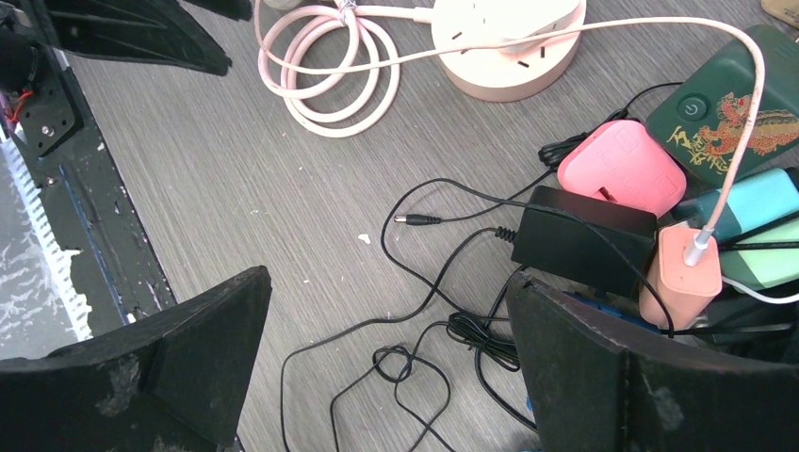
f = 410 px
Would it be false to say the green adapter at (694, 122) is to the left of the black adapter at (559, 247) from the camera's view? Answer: Yes
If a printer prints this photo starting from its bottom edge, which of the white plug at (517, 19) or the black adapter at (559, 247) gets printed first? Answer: The black adapter
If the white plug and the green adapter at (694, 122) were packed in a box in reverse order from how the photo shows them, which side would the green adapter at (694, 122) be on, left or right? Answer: Left
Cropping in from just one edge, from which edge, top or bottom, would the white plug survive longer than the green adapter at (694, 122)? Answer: Bottom
